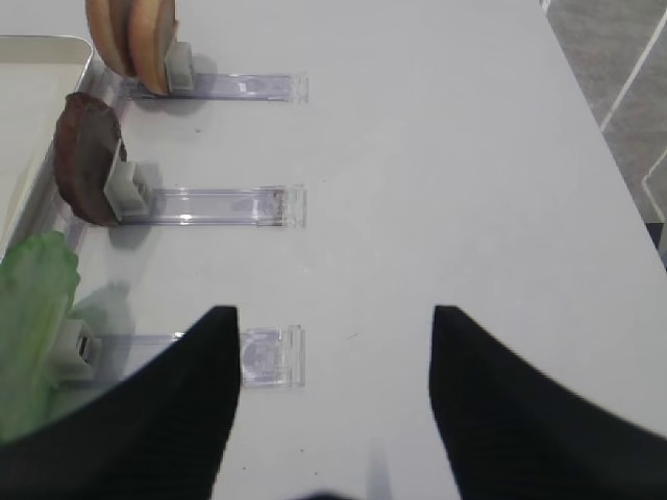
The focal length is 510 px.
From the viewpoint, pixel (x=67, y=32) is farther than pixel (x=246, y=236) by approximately 4.9 inches.
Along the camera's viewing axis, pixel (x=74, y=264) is 11.1 inches out.
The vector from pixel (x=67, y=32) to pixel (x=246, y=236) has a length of 11.7 inches.
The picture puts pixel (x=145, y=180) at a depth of 14.2 inches.
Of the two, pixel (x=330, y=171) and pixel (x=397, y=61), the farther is pixel (x=397, y=61).
